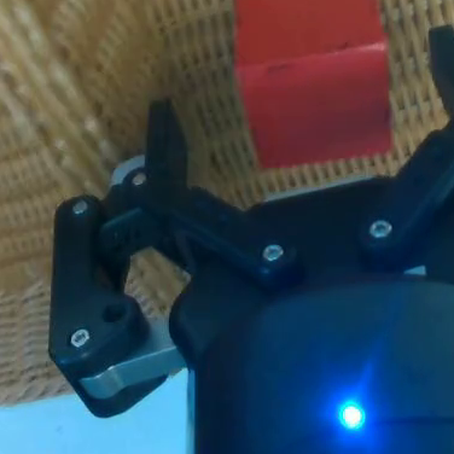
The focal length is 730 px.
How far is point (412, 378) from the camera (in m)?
0.105
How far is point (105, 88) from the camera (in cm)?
26.9
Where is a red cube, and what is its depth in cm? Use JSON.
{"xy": [310, 59], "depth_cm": 24.2}
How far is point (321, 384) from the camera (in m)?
0.108
